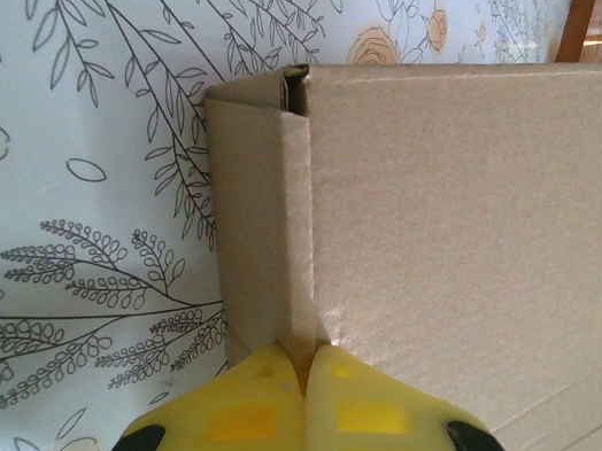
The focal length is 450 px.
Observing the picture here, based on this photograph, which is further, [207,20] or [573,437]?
[573,437]

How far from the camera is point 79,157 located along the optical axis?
0.083m

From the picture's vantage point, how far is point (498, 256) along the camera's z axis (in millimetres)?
119

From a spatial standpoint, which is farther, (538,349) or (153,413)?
(538,349)

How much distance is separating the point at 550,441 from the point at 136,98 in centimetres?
17.8

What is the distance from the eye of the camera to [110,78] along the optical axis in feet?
0.275

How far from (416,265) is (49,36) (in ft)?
0.282

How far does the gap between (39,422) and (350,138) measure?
82 millimetres

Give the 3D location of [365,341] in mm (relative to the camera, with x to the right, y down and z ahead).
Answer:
(14, 26, 101)

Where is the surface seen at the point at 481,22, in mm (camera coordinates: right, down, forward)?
(95, -106, 229)

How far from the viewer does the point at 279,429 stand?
6.4 cm

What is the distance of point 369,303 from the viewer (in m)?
0.098

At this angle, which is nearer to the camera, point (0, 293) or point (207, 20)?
point (0, 293)

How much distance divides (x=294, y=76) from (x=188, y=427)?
0.190 feet

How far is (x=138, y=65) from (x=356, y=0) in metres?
0.083

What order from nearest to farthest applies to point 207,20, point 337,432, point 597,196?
point 337,432, point 207,20, point 597,196

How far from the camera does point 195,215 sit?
107 millimetres

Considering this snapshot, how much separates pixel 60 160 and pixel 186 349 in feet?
0.185

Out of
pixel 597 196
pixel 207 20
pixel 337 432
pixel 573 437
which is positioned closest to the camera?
pixel 337 432

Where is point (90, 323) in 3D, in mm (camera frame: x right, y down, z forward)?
(-43, 20, 91)

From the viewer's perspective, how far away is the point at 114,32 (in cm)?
8.2

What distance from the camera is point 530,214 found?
0.403ft

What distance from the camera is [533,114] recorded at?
0.373 ft
